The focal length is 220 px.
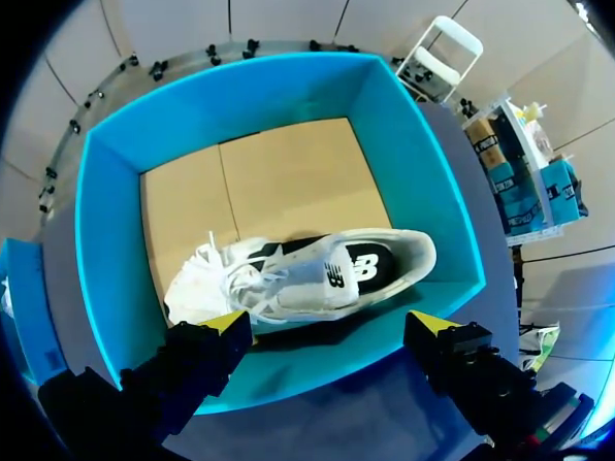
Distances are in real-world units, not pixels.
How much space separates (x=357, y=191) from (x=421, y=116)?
0.478ft

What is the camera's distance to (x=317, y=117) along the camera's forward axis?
0.310 meters

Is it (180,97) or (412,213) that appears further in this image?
(412,213)

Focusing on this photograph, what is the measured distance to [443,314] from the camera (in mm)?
150

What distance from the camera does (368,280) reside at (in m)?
0.237

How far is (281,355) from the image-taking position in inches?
7.50

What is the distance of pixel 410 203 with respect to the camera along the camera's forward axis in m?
0.253

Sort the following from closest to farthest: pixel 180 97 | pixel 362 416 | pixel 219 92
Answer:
pixel 180 97
pixel 219 92
pixel 362 416

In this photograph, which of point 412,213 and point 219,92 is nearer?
point 219,92

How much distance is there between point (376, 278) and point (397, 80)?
23.9cm

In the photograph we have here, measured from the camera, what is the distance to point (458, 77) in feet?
3.382

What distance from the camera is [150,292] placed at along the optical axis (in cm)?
22.7

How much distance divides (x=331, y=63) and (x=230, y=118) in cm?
14.5

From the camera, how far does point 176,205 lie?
266mm

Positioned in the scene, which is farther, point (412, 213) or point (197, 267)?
point (412, 213)

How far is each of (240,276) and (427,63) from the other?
5.529 feet

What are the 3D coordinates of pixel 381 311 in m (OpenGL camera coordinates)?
(0.080, -0.090, -0.217)

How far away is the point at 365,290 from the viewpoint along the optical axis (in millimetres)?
234

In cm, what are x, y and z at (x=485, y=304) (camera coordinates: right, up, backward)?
(35.5, -15.1, -31.1)

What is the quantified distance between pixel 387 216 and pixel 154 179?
1.184 ft

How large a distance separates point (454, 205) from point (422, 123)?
0.094 m

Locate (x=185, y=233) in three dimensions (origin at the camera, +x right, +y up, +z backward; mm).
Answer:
(-167, -3, -263)

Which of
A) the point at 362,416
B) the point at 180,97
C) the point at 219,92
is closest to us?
the point at 180,97
